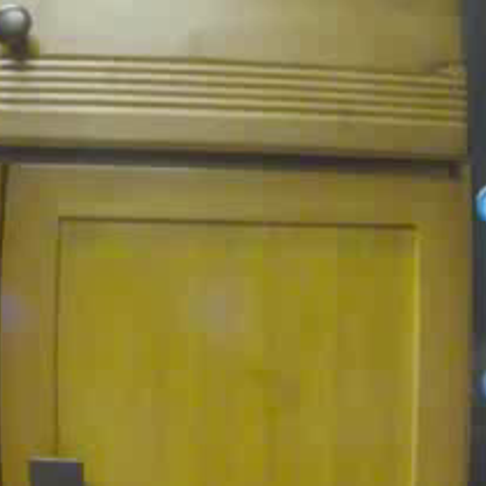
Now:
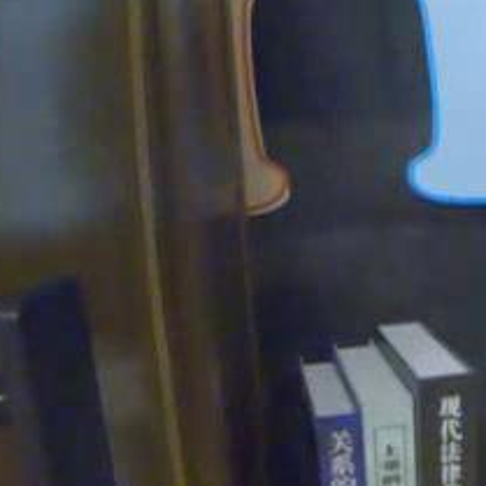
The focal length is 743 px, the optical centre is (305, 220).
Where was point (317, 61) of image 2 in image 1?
hidden
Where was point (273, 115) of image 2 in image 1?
hidden
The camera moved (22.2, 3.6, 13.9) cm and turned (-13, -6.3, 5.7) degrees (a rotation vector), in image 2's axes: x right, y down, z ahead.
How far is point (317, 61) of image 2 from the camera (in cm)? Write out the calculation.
Same point in image 1: hidden, so can't triangulate
Estimated depth: about 72.7 cm
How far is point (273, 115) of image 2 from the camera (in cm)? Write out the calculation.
Same point in image 1: hidden, so can't triangulate
Estimated depth: about 73.4 cm
